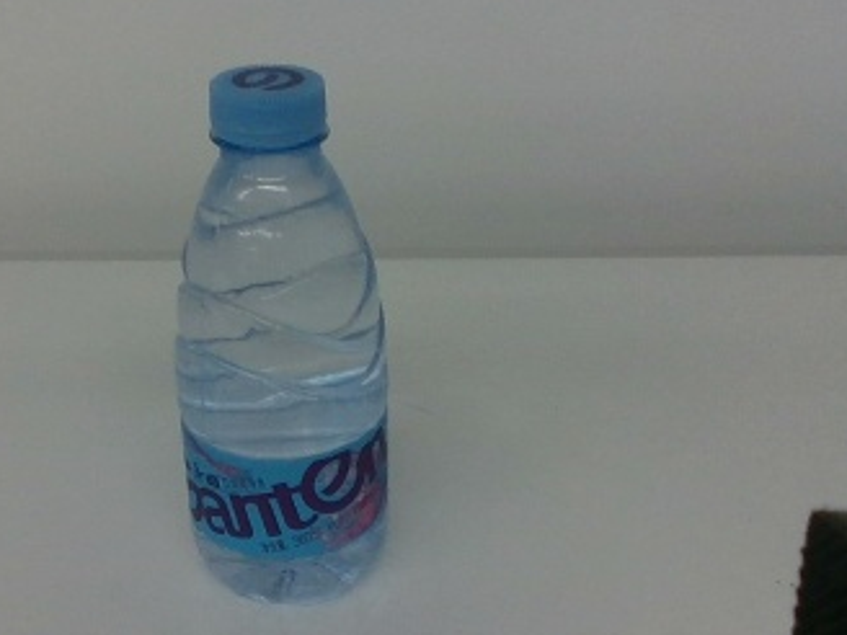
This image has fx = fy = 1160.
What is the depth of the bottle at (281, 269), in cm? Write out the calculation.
Physical size ≈ 16.1 cm
Edge pixels: (281, 65), (281, 600)
Size in the image = 600 - 65 = 535 px
Depth = focal length * physical size / size in the image = 1160 * 16.1 / 535 = 34.9 cm
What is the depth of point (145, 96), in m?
0.590
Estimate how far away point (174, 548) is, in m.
0.396
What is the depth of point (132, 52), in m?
0.579
